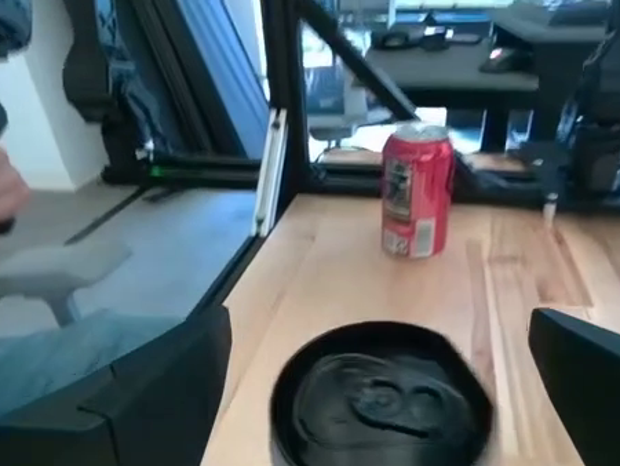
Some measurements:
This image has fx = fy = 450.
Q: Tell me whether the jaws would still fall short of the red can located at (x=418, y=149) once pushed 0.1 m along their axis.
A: Yes
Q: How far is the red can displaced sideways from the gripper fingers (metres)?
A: right: 0.047
